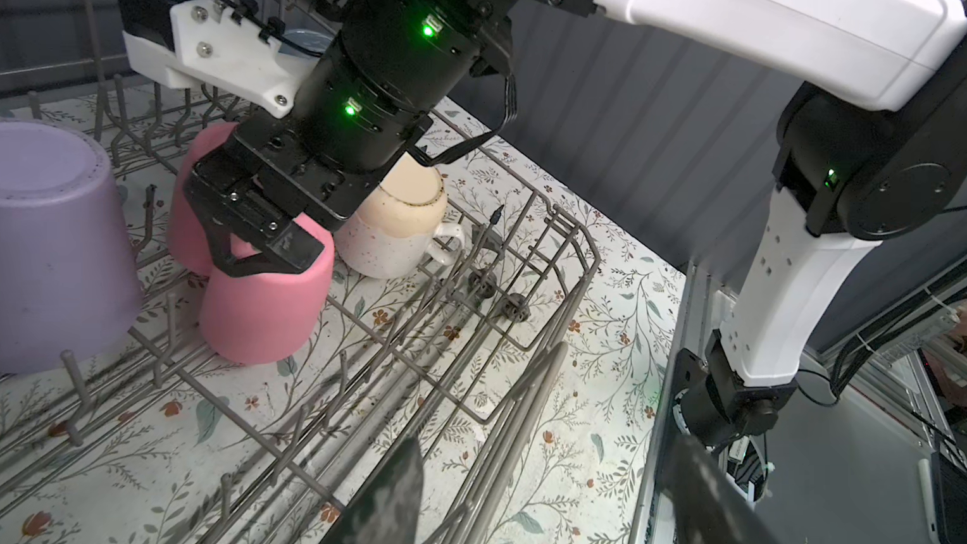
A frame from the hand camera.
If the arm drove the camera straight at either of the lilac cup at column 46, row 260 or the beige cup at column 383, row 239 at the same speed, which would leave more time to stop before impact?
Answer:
the beige cup
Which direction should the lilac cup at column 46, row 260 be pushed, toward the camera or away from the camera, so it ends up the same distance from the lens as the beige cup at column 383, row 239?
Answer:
away from the camera
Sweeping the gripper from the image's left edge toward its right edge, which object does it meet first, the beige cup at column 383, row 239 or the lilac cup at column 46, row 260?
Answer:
the lilac cup
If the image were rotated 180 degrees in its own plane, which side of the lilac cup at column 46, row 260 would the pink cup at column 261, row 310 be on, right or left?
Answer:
left
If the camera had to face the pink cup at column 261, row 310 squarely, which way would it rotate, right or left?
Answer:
left
